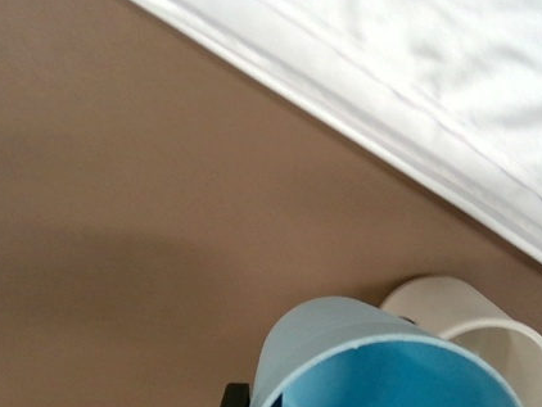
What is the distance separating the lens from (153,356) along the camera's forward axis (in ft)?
1.139

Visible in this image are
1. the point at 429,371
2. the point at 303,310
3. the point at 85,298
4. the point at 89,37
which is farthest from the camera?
the point at 85,298

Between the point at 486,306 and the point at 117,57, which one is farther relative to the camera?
the point at 117,57

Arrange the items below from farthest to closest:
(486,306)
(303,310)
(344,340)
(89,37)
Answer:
(89,37) > (486,306) > (303,310) > (344,340)

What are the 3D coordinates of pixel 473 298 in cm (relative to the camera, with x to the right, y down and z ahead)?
(12.6, 5.9, 30.3)

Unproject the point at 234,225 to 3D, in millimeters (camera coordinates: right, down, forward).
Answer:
(-24, 15, 331)

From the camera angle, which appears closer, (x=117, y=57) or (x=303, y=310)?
(x=303, y=310)

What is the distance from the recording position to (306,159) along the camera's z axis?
1.064ft

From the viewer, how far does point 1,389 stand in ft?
1.142

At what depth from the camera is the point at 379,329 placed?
141 mm

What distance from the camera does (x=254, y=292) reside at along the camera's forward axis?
1.118 feet

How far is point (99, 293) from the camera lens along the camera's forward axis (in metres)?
0.337

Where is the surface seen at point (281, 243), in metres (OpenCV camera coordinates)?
(0.008, 0.027, 0.334)

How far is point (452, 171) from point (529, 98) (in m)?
0.066

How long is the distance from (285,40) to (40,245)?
0.673 feet

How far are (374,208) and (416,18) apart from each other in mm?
120

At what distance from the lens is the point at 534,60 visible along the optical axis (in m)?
0.315

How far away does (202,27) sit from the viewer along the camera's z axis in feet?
0.988

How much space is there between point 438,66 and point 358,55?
5.1cm

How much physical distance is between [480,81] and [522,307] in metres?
0.164

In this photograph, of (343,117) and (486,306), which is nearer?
(486,306)

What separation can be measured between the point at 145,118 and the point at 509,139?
0.234 metres

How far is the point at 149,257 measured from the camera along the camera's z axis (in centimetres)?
33.3
